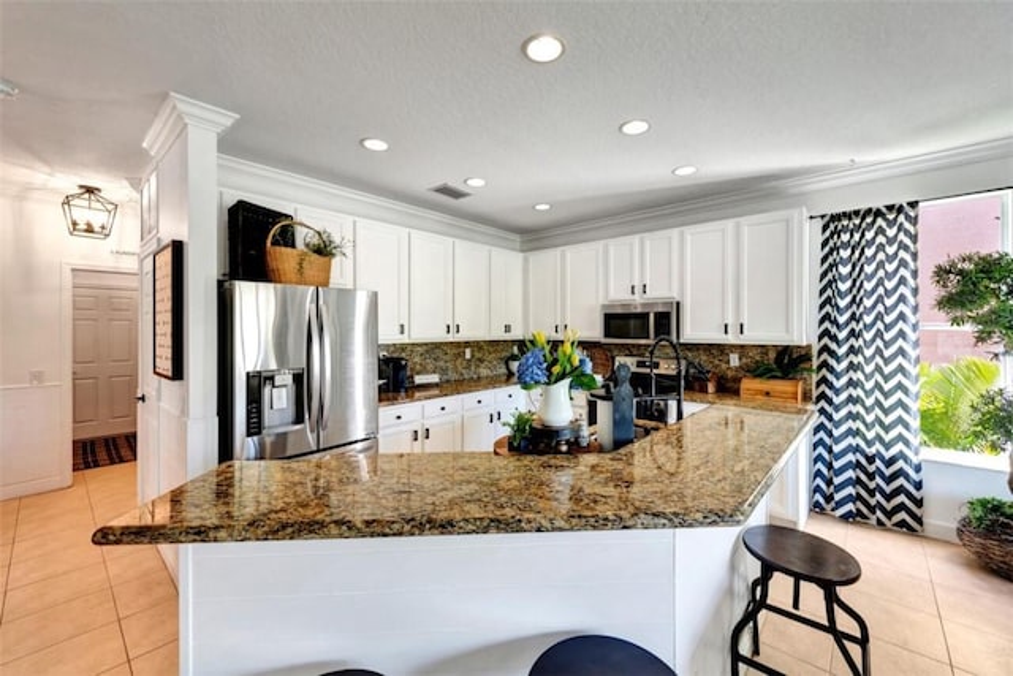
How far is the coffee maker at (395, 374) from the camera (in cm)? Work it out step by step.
Edge pixels: (393, 356), (393, 392)
Physical span ≈ 32.2 cm
Span in pixels = 392 − 356 = 36 px
Focal length ≈ 430 px
Depth = focal length × physical span / span in pixels = 430 × 32.2 / 36 = 384.6 cm
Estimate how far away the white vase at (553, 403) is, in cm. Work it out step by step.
Edge pixels: (559, 381), (559, 427)
Physical span ≈ 21.2 cm
Span in pixels = 427 − 381 = 46 px
Depth = focal length × physical span / span in pixels = 430 × 21.2 / 46 = 198.2 cm
